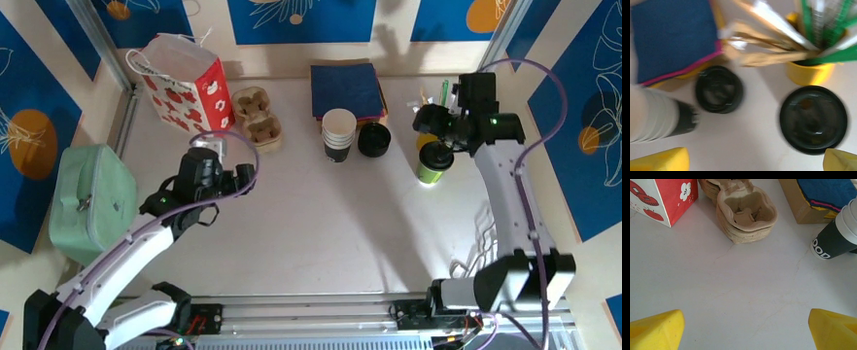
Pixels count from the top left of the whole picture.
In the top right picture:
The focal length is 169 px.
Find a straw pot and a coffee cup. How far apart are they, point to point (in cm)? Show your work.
Straw pot: pixel (809, 73), depth ≈ 25.0 cm
Coffee cup: pixel (814, 119), depth ≈ 20.8 cm
Offset in the image plane ≈ 6.3 cm
Depth offset = 25.0 − 20.8 = 4.2 cm
Straight-line distance = √(offset in the image plane² + depth offset²) = √(6.3² + 4.2²) = 7.6 cm
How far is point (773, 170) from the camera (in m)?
0.324
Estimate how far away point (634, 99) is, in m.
0.242
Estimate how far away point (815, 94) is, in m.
0.210
